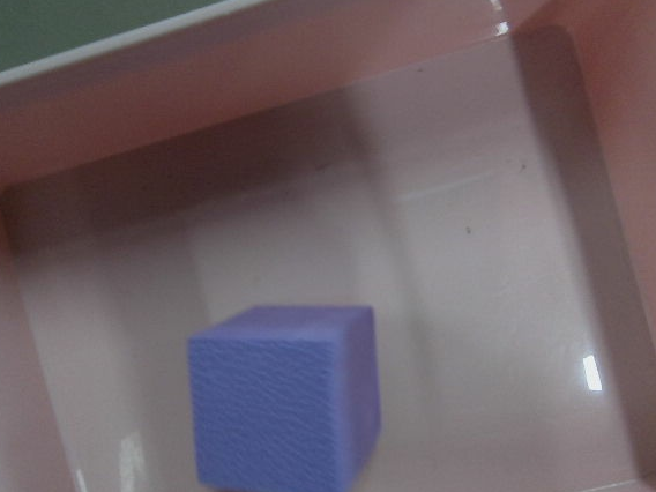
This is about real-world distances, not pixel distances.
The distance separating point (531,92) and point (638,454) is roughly 18.1 centimeters.
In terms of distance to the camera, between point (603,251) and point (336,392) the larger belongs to point (603,251).
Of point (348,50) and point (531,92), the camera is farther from point (531,92).
